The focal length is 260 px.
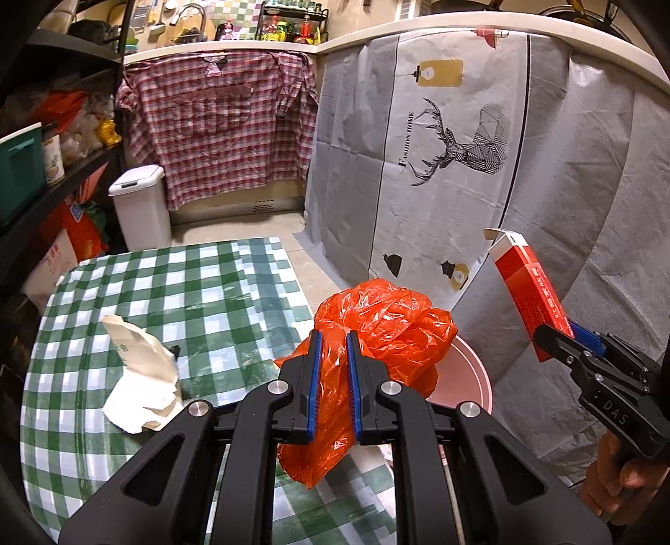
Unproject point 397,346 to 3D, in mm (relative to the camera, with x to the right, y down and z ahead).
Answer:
(31, 37, 125)

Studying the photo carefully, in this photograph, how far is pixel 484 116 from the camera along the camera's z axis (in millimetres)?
313

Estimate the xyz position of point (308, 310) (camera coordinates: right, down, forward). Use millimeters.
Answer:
(-37, 51, 350)

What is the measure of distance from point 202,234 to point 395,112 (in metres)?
0.925

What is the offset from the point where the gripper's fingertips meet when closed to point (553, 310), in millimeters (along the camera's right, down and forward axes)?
(161, -7, 8)

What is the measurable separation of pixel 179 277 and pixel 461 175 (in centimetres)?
50.8

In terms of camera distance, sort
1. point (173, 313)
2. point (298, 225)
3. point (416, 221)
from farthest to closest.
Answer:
1. point (298, 225)
2. point (416, 221)
3. point (173, 313)

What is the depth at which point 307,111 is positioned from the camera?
2.960 ft

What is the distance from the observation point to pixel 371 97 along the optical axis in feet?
1.786

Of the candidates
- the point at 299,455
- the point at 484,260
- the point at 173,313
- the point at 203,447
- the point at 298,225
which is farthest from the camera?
the point at 298,225

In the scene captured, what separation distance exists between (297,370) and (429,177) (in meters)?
0.474

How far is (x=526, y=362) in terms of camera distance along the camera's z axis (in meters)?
0.325

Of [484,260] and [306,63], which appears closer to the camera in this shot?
[484,260]

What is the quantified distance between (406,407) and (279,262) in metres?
0.385

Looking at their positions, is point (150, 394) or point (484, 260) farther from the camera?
point (484, 260)

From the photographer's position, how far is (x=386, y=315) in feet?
0.451

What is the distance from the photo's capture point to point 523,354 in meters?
0.333

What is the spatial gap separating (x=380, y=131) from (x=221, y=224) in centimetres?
85.5

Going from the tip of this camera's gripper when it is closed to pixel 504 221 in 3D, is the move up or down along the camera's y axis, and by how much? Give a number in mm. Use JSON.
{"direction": "up", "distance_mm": 118}

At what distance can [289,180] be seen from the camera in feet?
3.719

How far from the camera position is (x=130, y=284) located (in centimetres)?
32.2

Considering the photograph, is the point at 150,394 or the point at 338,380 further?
the point at 150,394

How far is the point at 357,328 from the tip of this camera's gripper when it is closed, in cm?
1.3

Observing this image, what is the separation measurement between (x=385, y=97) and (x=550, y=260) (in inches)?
19.48

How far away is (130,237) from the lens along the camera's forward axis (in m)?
0.707

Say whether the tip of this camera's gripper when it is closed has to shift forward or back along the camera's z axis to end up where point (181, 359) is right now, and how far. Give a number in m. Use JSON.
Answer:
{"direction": "forward", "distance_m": 0.122}

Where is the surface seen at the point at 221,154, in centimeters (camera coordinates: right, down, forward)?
(-46.2, -47.9, 88.9)
